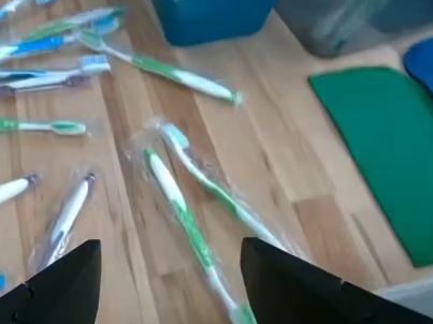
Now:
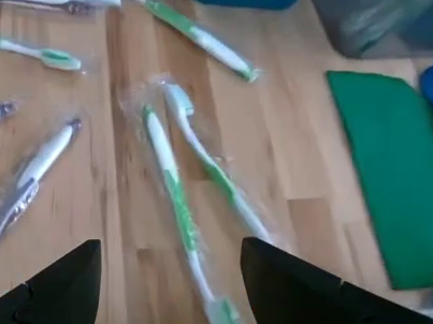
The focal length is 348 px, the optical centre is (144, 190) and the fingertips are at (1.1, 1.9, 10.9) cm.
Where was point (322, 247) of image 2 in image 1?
[335, 240]
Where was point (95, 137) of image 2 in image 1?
[108, 186]
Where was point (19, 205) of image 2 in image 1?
[55, 256]
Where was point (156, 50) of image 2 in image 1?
[147, 98]
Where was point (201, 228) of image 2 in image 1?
[213, 245]
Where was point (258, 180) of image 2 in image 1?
[260, 191]
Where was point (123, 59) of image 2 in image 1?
[120, 114]
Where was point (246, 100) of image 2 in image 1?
[236, 121]
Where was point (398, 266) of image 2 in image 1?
[416, 245]
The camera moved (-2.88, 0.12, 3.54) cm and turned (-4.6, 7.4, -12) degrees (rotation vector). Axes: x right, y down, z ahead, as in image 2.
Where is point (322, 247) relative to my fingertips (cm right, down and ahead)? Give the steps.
Same point in image 1: (335, 240)
Lens distortion: small
Without the rotation = (335, 240) rotated by (4.6, -7.4, 12) degrees = (268, 241)
Disparity in x = 268 − 322 = -54 px
Pixels from centre = 268 − 144 = 124 px
Depth = (focal length × move right − pixels from centre × move ahead) ÷ disparity = (348 × (-2.88) − 124 × 3.54) ÷ (-54) = (-1002.24 − 438.96) ÷ (-54) = -1441.2 ÷ (-54) = 26.7 cm
Right of the camera = (x − centre x) × depth ÷ focal length = (322 − 144) × 26.7 ÷ 348 = 13.7 cm
Down from the camera = (y − centre y) × depth ÷ focal length = (247 − 190) × 26.7 ÷ 348 = 4.4 cm
From the fingertips = (right, down, depth) − fingertips = (13.7, 4.4, 26.7) − (1.1, 1.9, 10.9) = (12.6, 2.5, 15.8) cm
Between the fingers? no
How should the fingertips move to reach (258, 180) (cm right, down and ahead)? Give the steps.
Same point in image 1: (260, 191)
Lens distortion: small
Without the rotation = (260, 191) rotated by (4.6, -7.4, 12) degrees = (212, 182)
Disparity in x = 212 − 258 = -46 px
Pixels from centre = 212 − 144 = 68 px
Depth = (focal length × move right − pixels from centre × move ahead) ÷ disparity = (348 × (-2.88) − 68 × 3.54) ÷ (-46) = (-1002.24 − 240.72) ÷ (-46) = -1242.96 ÷ (-46) = 27.0 cm
Right of the camera = (x − centre x) × depth ÷ focal length = (258 − 144) × 27.0 ÷ 348 = 8.8 cm
Down from the camera = (y − centre y) × depth ÷ focal length = (180 − 190) × 27.0 ÷ 348 = -0.8 cm
From the fingertips = (right, down, depth) − fingertips = (8.8, -0.8, 27.0) − (1.1, 1.9, 10.9) = (7.7, -2.7, 16.1) cm
Between the fingers? no
